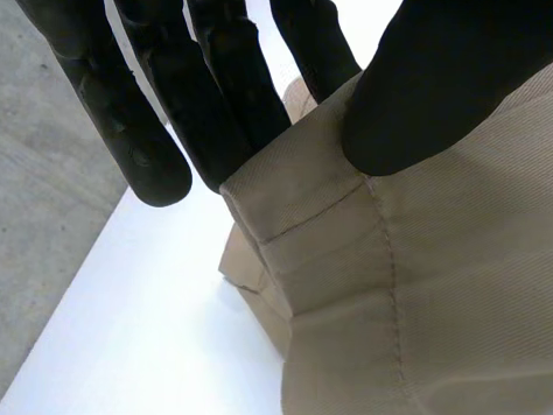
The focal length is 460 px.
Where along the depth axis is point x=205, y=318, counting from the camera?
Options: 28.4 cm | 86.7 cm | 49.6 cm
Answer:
28.4 cm
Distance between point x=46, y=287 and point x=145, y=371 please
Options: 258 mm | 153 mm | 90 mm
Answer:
258 mm
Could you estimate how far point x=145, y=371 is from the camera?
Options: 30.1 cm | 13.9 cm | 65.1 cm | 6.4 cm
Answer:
30.1 cm
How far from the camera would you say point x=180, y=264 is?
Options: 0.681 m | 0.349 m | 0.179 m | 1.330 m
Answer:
0.349 m
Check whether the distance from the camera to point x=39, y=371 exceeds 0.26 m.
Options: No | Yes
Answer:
Yes
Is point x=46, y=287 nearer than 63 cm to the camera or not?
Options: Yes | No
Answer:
Yes
